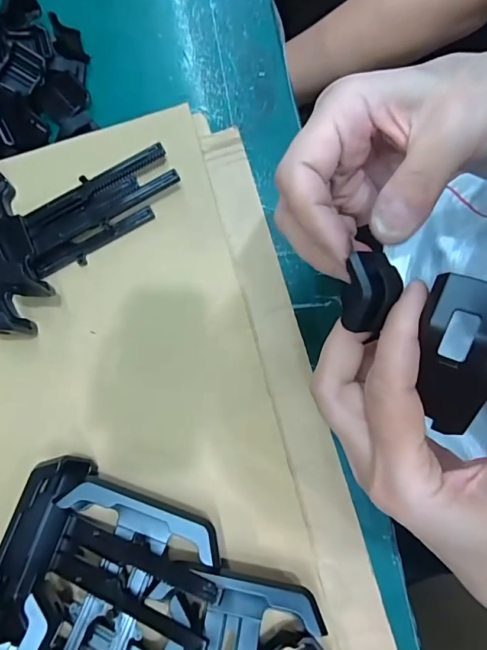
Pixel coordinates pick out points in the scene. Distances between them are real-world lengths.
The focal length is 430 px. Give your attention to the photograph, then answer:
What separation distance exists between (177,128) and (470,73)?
178 mm

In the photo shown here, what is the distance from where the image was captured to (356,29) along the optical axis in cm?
42.3

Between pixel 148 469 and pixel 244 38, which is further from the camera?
pixel 244 38

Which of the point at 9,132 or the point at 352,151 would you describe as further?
the point at 9,132

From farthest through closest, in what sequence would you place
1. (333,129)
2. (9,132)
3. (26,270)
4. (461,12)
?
(461,12), (9,132), (26,270), (333,129)

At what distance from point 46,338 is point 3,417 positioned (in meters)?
0.06

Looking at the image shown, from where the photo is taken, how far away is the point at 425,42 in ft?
1.38

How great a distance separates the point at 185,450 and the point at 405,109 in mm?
208

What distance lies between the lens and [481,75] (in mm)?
179

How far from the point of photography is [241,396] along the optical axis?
0.861 feet

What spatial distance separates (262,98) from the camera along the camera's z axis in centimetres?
32.1

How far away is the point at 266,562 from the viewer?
0.25 m

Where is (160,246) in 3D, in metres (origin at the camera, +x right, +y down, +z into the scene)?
(-0.052, -0.049, 0.274)

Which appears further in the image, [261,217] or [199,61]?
[199,61]

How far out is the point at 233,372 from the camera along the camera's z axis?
265 millimetres

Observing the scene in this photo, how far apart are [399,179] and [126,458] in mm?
210

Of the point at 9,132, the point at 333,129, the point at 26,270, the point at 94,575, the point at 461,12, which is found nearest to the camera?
the point at 333,129

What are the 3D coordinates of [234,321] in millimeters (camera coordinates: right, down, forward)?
(-6, -2, 269)

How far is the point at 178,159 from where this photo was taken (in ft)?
0.94

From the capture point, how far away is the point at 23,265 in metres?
0.26

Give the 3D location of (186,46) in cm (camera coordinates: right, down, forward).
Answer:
(-4.2, -20.5, 32.8)

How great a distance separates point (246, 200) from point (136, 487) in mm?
191

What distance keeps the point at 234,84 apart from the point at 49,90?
0.430 ft
